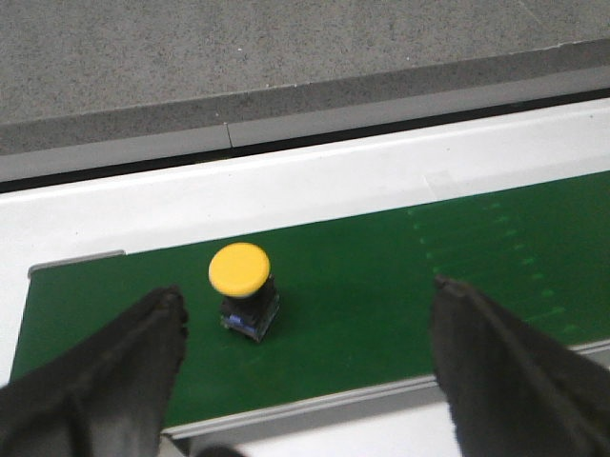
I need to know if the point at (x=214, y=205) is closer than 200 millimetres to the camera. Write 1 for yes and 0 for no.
0

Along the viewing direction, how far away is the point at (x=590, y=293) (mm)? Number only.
351

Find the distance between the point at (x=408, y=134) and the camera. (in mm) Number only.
569

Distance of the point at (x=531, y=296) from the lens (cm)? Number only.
35.3

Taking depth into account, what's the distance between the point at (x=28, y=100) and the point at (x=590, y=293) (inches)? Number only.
21.5

